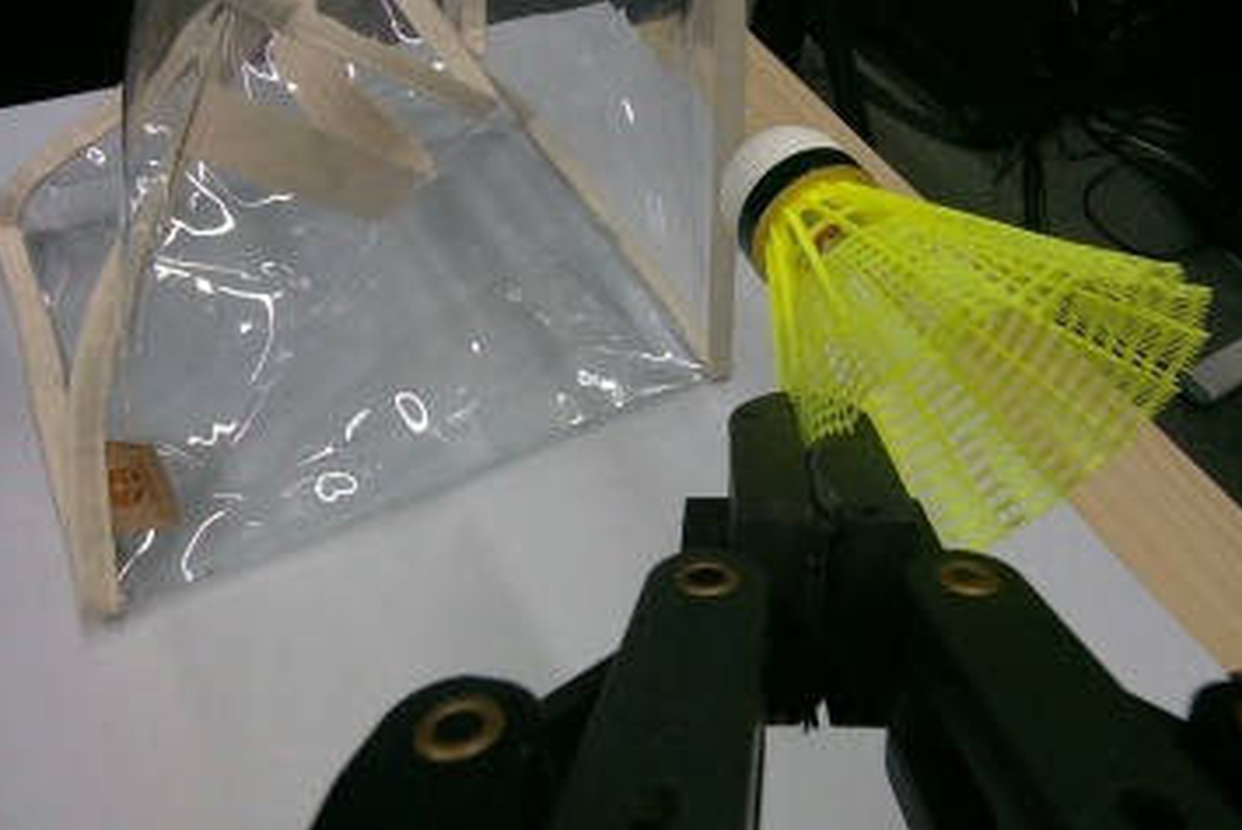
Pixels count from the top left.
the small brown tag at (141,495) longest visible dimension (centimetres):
3
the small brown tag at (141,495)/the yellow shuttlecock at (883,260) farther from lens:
small brown tag
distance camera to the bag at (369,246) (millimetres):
360
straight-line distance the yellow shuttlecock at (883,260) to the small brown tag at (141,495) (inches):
11
